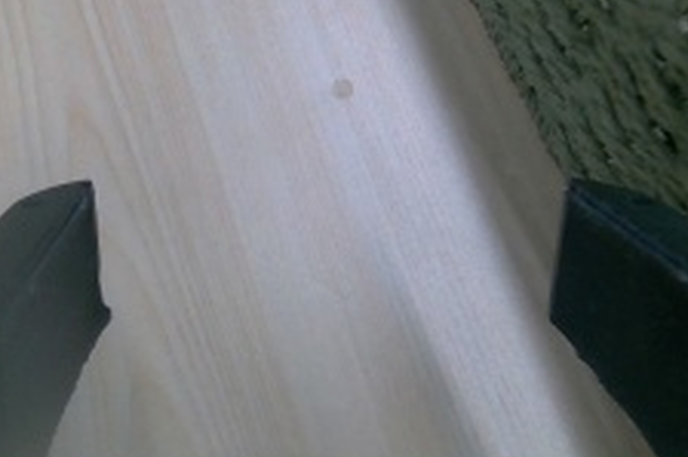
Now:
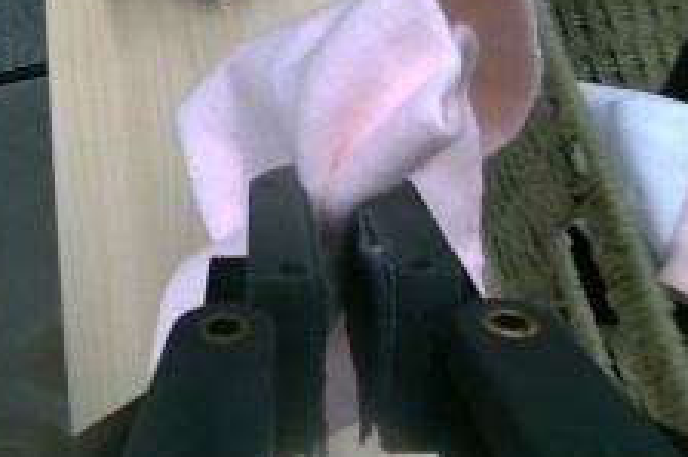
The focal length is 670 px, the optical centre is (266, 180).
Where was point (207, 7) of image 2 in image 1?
out of view
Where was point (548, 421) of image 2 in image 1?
on the gripper
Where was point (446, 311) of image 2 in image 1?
on the gripper
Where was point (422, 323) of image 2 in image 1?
on the gripper
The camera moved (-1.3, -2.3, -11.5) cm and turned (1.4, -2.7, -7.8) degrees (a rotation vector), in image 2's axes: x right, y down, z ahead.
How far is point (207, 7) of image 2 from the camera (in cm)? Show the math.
Match in image 1: out of view, so can't triangulate
Depth: about 36.0 cm
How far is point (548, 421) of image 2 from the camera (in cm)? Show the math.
Match in image 1: it moves with the camera, so can't triangulate
Depth: about 5.6 cm
